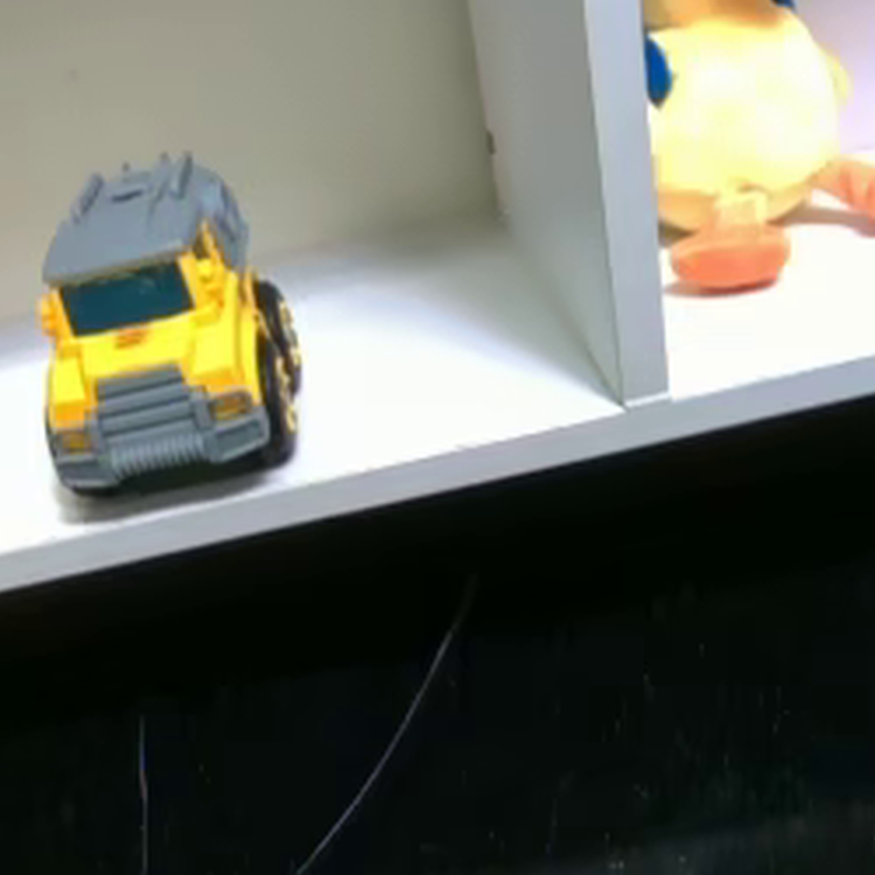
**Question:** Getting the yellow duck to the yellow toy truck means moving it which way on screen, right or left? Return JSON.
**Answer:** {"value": "left"}

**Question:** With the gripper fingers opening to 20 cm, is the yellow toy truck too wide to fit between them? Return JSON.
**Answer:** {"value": false}

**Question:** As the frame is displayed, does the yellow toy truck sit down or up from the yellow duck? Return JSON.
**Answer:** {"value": "down"}

